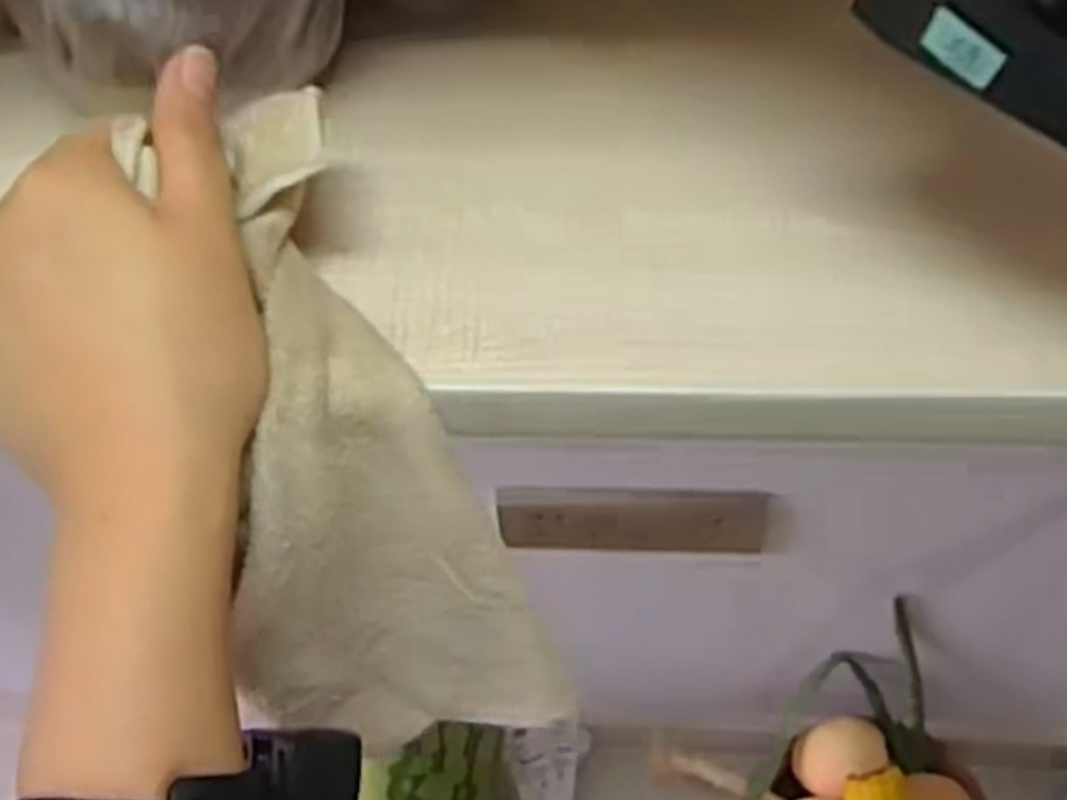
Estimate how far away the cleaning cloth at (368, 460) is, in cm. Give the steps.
Edges: (245, 105), (513, 728)
Actual span ~ 20.1 cm
Span in the image = sqrt((513 - 245)**2 + (728 - 105)**2) = 678 px
Focal length ~ 1210 px
Depth = focal length * actual span / span in the image = 1210 * 20.1 / 678 = 35.9 cm
